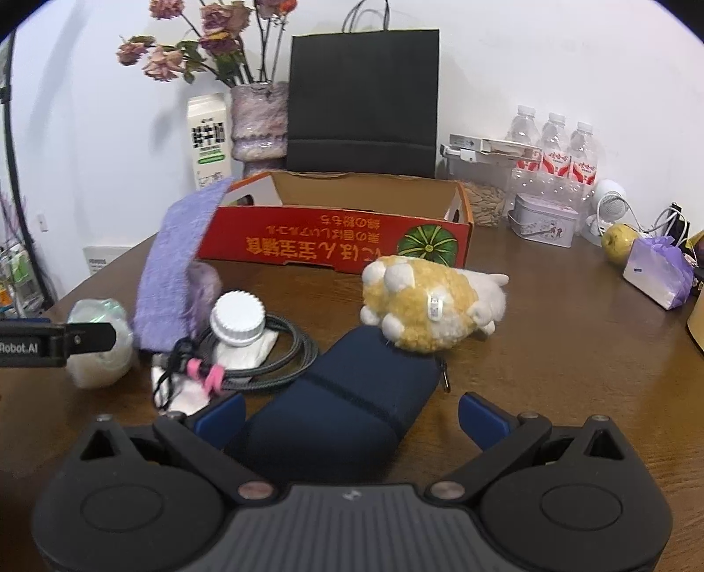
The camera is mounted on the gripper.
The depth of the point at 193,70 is 15.5 in.
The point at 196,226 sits 8.2 in from the camera.
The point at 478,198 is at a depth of 18.5 in.
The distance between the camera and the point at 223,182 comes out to 8.8 in.
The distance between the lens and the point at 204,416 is 3.8 in.
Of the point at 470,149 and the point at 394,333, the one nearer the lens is the point at 394,333.
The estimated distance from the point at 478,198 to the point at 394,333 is 15.3 in.
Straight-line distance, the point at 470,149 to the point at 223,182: 15.1 in.
